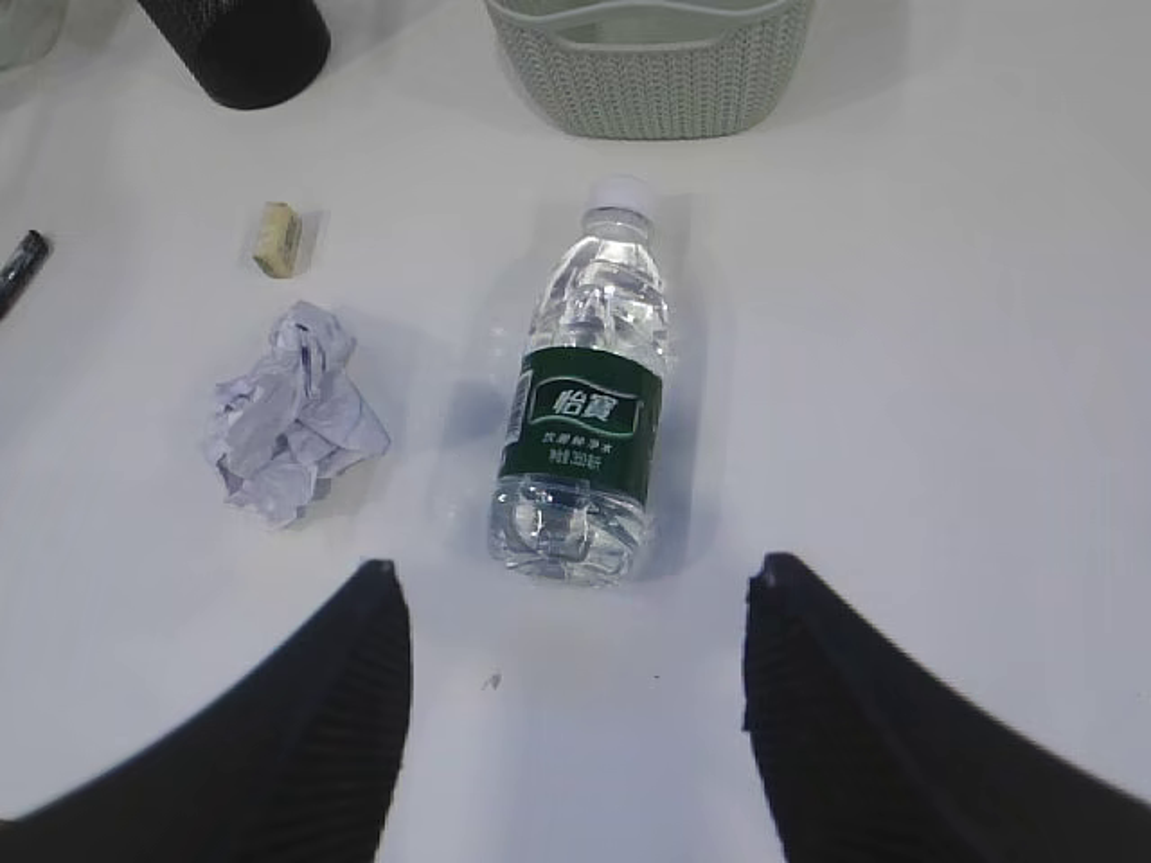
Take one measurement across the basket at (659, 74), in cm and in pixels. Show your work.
True span ≈ 13.4 cm
Edges: (509, 70), (795, 70)
Span in the image = 795 − 509 = 286 px
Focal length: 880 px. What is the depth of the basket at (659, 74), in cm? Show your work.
Distance = focal length × true span / span in the image = 880 × 13.4 / 286 = 41.2 cm
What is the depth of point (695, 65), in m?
0.382
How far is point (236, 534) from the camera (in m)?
0.402
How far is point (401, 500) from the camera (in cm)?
39.6
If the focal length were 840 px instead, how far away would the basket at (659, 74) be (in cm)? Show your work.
Distance = focal length × true span / span in the image = 840 × 13.4 / 286 = 39.4 cm
